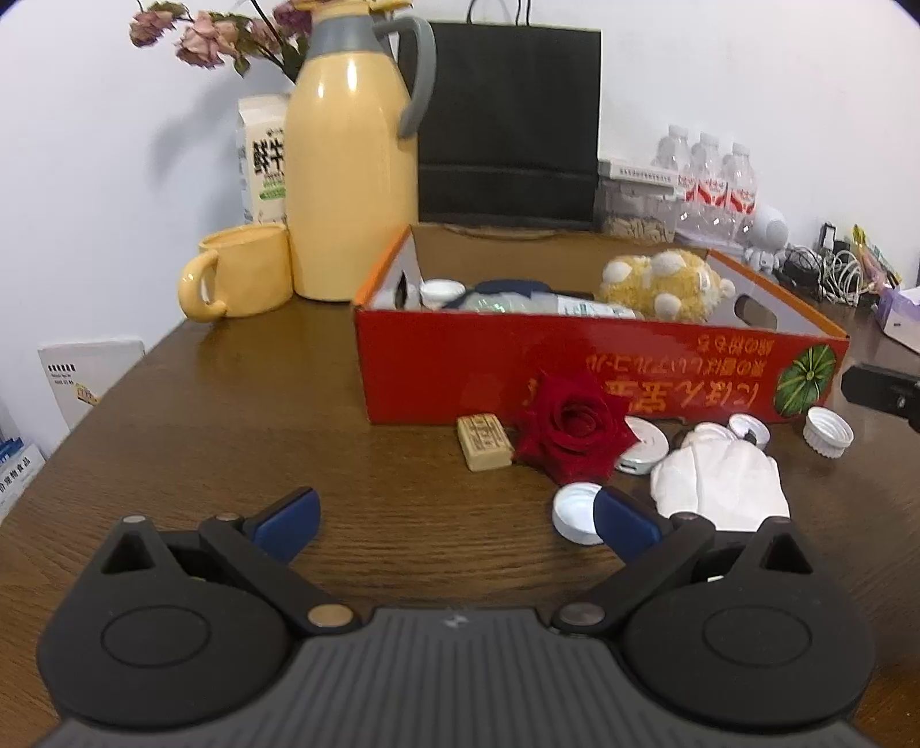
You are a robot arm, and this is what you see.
Between the small tan eraser-like block near (485, 443) and the yellow mug, which is wider in real life? the yellow mug
In comparison with the yellow jug, is the black paper bag near (509, 121) positioned left or right in the photo? right
Direction in the image for moving the yellow-and-white plush toy to the milk carton near (262, 161)? Answer up or down. up
Keeping the camera still, which direction would the yellow mug have to move to be centred left-to-right in the image? Answer left or right. right
To bring the yellow jug over to the red cardboard box near (489, 374), does the robot need to move it down or up in the image? down
If the robot picked up the yellow jug and set it down at the crumpled white cloth near (722, 481), would the object move farther from the camera or closer to the camera? closer
